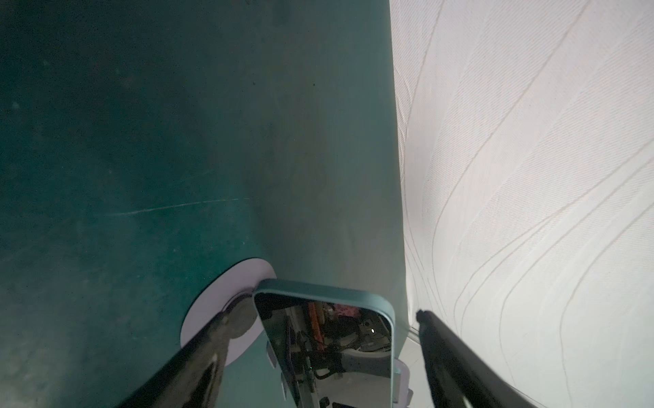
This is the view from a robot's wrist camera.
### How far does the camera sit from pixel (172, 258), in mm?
142

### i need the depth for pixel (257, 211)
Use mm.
184

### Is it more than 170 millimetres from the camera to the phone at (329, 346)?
no

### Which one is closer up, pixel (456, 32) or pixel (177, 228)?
pixel (177, 228)

